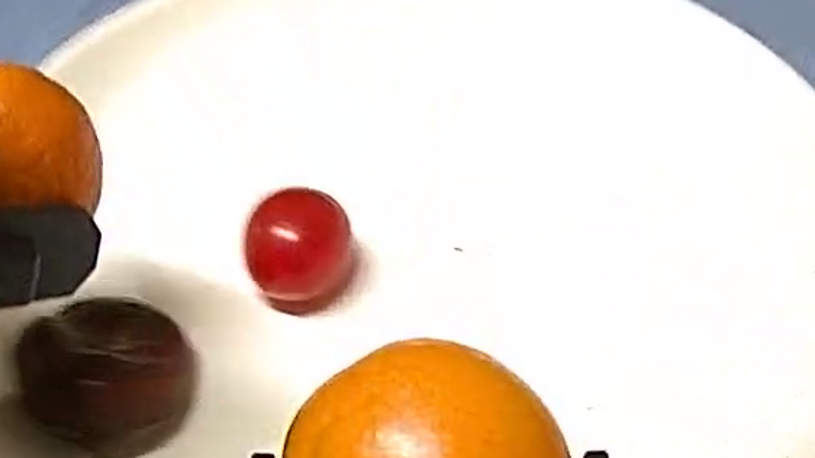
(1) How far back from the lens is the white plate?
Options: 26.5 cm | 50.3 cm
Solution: 26.5 cm
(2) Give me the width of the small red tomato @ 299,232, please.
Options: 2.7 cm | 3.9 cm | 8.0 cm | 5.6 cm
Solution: 2.7 cm
